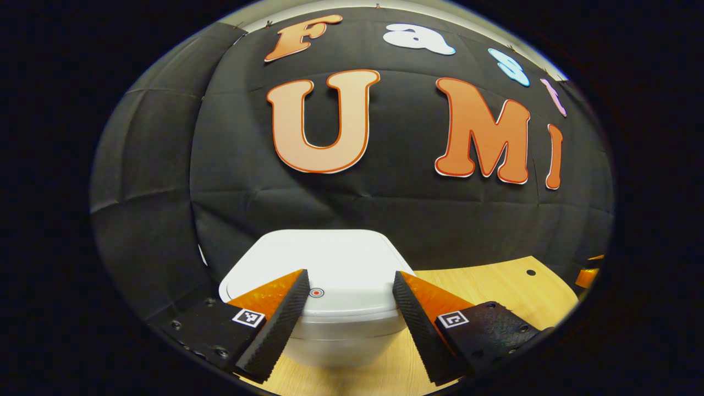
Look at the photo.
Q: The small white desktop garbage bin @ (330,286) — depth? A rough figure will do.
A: About 0.16m
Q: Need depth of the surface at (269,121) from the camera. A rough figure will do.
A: About 0.42m
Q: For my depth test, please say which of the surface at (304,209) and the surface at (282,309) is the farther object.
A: The surface at (304,209)
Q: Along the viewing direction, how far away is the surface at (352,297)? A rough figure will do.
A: About 0.14m
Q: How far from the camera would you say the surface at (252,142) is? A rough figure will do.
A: About 0.44m
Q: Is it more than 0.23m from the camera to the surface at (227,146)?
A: Yes
